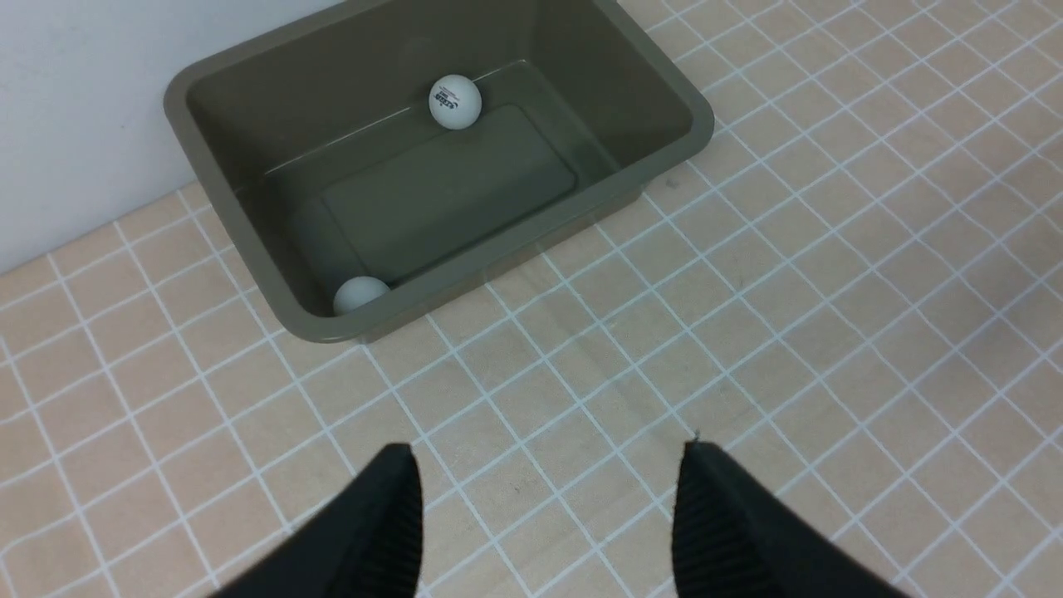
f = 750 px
> Is the breadth of the plain ball @ (455, 102) smaller than 10 centimetres? (Y/N)
Y.
